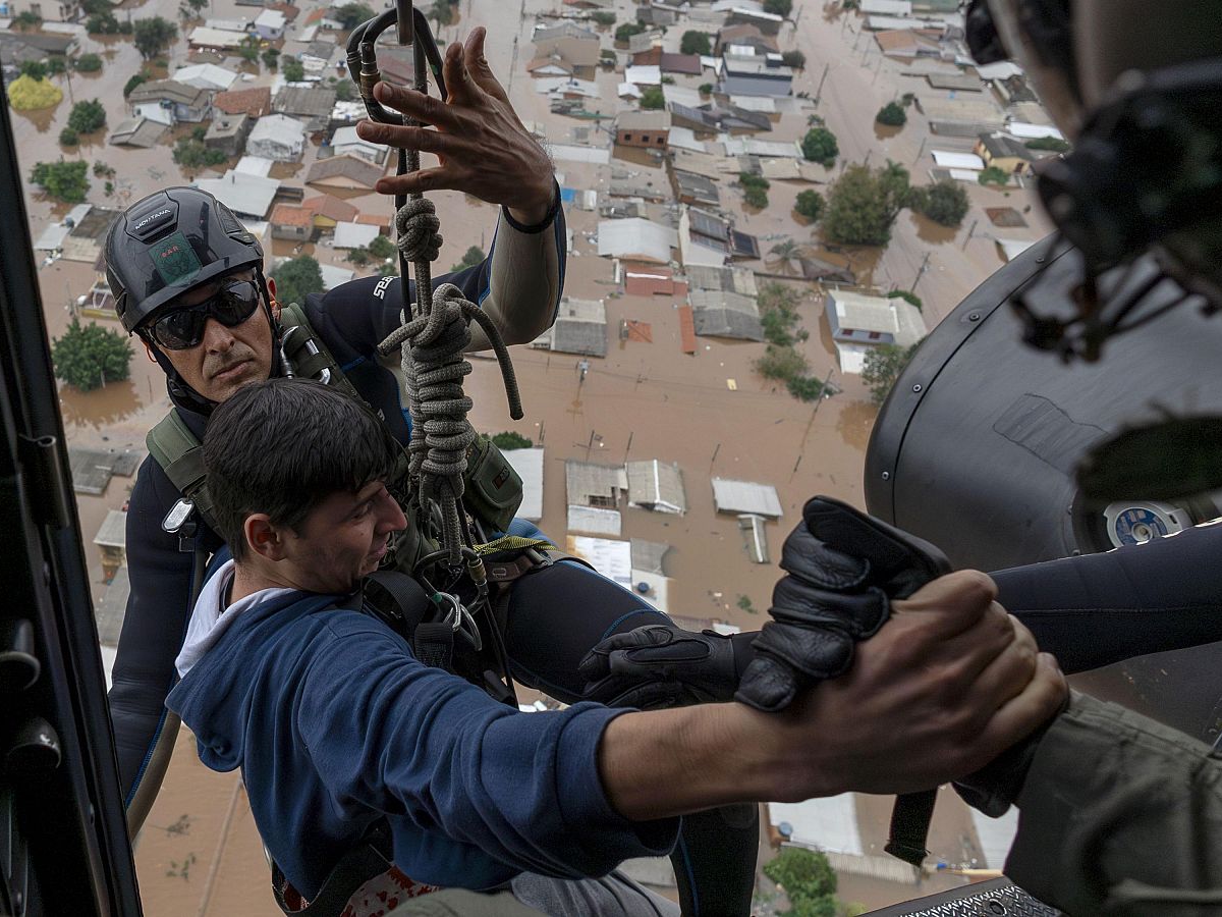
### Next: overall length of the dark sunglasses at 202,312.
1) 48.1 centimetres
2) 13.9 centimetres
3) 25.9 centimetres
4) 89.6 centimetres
2)

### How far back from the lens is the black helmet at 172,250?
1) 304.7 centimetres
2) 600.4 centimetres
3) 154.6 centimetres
3)

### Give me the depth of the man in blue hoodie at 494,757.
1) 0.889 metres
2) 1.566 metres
1)

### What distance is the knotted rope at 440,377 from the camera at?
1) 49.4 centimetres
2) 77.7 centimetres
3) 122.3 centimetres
3)

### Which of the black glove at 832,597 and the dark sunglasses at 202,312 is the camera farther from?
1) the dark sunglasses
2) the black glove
1)

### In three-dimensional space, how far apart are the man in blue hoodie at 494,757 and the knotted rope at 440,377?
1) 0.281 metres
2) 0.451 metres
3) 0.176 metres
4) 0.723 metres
2)

